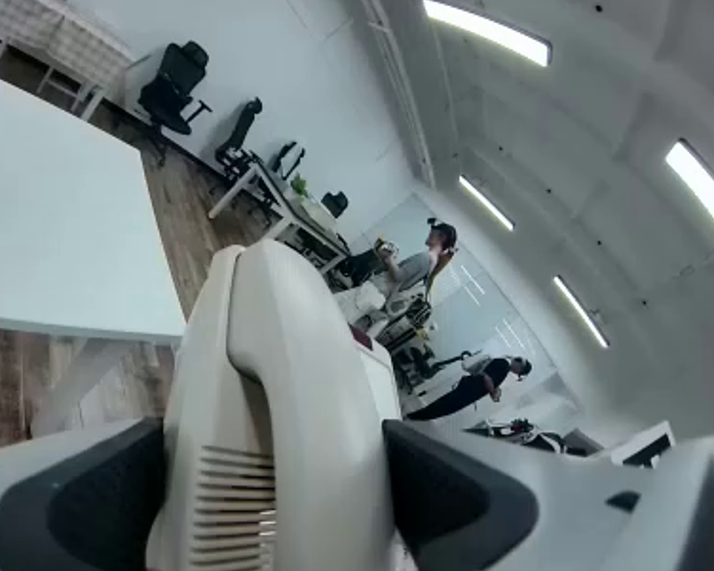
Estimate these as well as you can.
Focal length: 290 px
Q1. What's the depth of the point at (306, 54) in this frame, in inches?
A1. 114.5 in from the camera.

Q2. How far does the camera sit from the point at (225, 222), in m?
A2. Looks like 2.757 m.

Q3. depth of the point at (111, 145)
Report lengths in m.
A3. Estimated at 0.498 m.

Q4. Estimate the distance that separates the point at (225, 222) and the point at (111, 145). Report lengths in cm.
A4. Around 241.0 cm, point to point.

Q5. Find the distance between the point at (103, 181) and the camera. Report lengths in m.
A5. Close to 0.413 m.

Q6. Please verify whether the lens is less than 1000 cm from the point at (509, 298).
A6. yes

